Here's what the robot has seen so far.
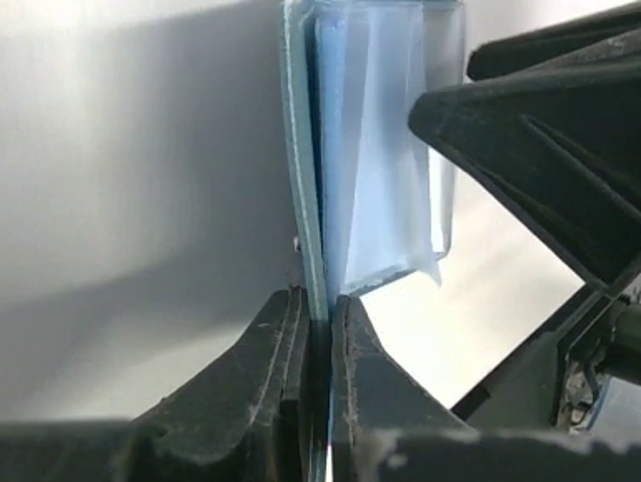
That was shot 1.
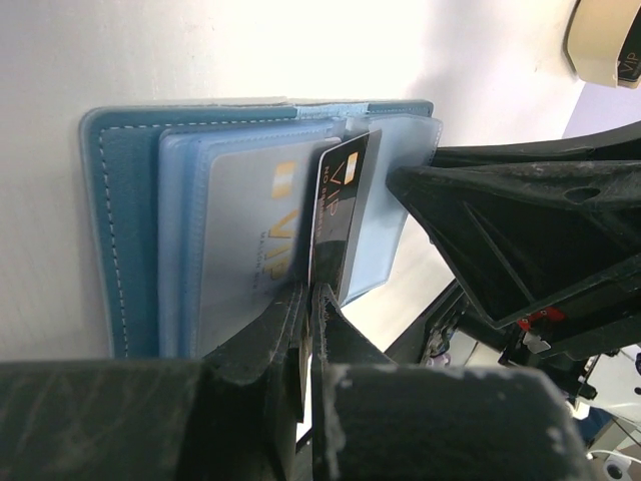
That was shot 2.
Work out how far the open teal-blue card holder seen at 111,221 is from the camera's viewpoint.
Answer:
3.6in.
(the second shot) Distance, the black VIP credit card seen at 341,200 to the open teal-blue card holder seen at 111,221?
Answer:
3.2in.
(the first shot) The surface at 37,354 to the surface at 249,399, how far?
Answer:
3.2in.
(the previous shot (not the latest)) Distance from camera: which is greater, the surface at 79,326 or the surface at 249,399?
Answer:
The surface at 79,326.
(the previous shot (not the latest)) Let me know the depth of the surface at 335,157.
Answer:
5.7in.
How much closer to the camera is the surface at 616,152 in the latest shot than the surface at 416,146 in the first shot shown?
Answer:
2.6in.
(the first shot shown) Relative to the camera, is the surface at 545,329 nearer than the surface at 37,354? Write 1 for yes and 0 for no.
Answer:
0
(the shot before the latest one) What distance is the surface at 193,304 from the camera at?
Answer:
7.0in.
